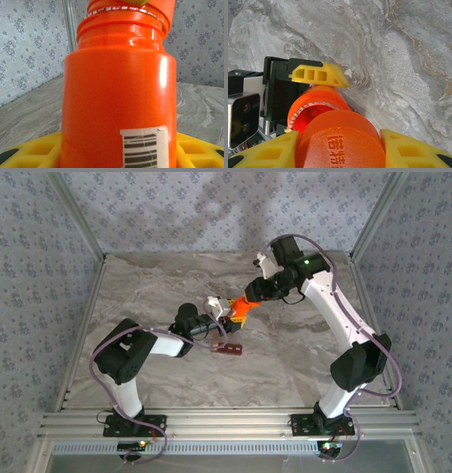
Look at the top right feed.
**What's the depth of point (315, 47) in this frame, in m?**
0.39

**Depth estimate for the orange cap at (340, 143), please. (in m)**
0.07

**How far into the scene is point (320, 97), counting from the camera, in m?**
0.11

